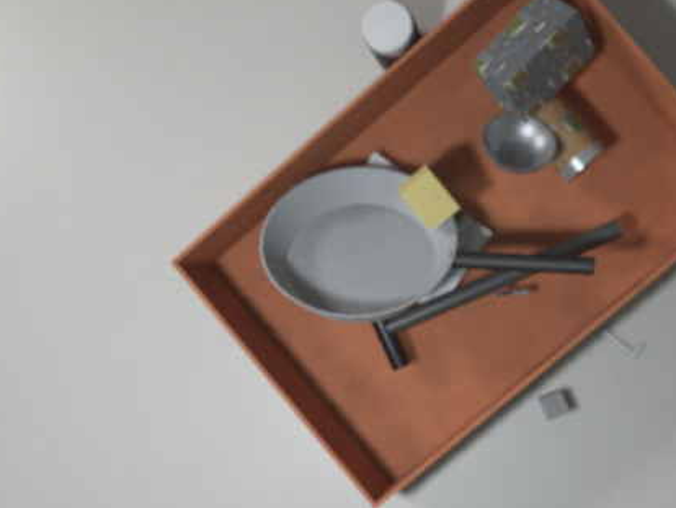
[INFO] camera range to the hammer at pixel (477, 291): 45.8 in
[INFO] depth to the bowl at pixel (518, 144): 45.3 in
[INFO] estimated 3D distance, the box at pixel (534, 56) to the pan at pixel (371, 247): 12.1 in
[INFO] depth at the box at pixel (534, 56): 42.0 in
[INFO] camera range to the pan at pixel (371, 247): 46.0 in
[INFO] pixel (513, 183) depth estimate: 47.6 in
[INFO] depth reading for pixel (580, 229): 46.7 in
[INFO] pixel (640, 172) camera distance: 46.2 in
